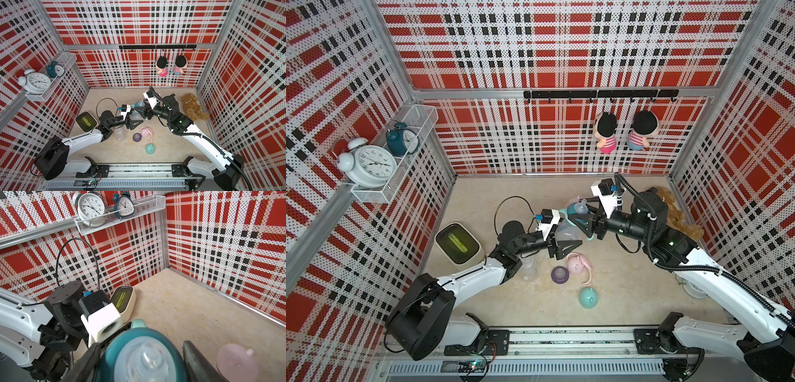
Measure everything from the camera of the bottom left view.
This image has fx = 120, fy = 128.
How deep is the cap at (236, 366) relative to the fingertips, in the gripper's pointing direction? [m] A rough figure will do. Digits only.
0.08
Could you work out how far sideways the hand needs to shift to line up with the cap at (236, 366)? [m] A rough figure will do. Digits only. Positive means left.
-0.18
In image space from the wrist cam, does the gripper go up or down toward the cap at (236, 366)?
down
